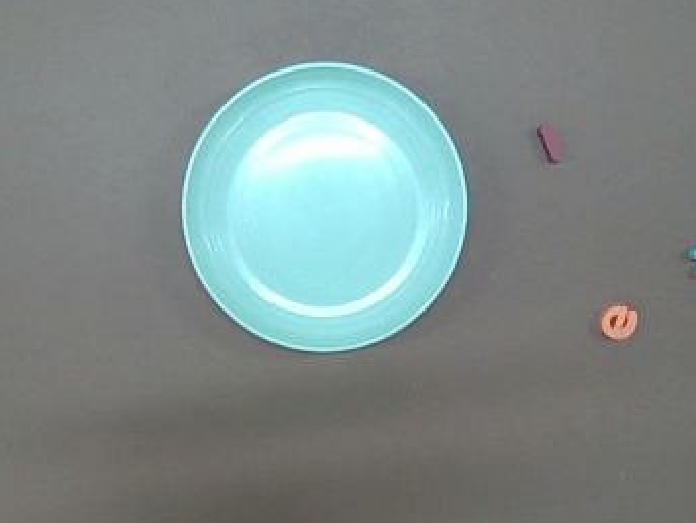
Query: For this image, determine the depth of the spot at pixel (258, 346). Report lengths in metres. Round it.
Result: About 0.58 m.
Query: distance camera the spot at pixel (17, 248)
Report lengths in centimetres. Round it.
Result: About 56 cm.
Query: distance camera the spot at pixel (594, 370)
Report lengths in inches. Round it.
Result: About 24 in.
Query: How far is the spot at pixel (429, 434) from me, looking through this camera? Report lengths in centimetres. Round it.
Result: About 59 cm.
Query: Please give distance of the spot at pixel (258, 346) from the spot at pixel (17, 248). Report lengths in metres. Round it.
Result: About 0.19 m.
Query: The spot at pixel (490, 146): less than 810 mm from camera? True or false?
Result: True.
